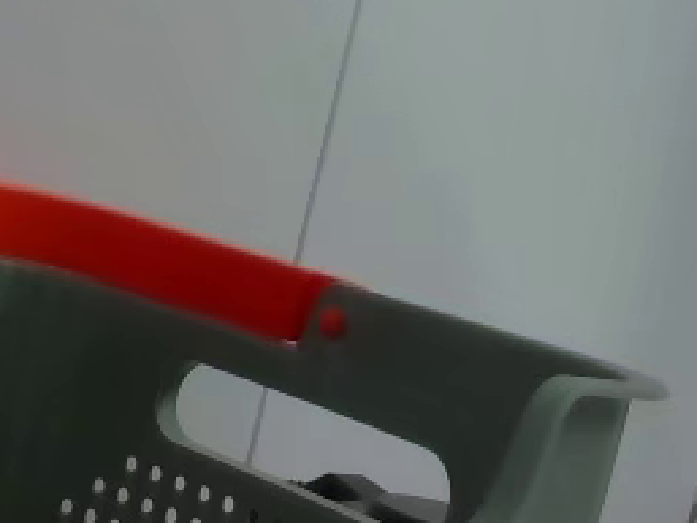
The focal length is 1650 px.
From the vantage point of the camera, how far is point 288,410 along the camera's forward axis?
0.702 m

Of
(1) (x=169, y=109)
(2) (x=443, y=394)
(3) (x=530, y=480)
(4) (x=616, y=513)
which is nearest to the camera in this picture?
(3) (x=530, y=480)

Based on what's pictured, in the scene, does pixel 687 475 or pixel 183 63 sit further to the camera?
pixel 687 475

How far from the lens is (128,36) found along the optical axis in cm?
58.5

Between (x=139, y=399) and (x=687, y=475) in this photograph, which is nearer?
(x=139, y=399)

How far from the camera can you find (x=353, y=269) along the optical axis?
709 mm

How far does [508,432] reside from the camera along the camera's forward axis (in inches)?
17.46

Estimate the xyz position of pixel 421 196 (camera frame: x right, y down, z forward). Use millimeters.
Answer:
(33, -29, 735)

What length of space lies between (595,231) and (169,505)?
1.279ft

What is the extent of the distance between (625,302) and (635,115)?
102 millimetres

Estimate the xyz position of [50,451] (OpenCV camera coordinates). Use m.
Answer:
(-0.096, 0.061, 0.538)

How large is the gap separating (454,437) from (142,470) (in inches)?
4.59

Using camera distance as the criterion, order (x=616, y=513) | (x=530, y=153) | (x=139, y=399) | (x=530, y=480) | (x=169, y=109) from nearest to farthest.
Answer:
(x=530, y=480) → (x=139, y=399) → (x=169, y=109) → (x=530, y=153) → (x=616, y=513)

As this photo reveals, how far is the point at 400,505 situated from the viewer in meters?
0.560

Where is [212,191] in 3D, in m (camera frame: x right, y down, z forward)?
(-0.052, -0.027, 0.635)

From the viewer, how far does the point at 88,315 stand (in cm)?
54.0

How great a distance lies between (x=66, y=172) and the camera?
57.8 centimetres

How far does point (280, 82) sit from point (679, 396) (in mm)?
399

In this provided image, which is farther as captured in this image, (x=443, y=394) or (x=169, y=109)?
(x=169, y=109)

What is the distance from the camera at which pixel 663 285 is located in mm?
914

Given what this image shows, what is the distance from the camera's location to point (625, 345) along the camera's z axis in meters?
0.897

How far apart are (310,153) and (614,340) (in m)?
0.278

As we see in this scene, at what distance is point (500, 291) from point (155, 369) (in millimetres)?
302
